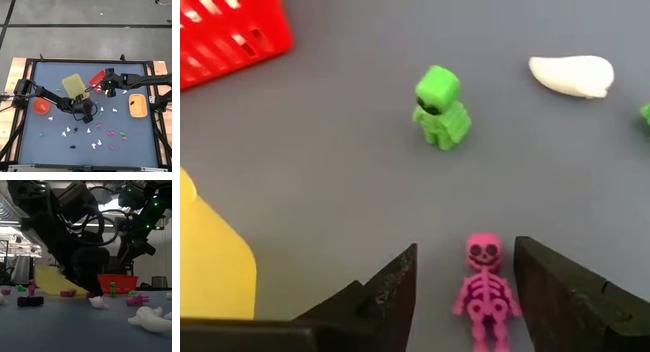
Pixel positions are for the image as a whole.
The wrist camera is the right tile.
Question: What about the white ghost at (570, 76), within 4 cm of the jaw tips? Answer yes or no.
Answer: No.

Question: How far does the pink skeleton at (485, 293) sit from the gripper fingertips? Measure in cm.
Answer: 1.6 cm.

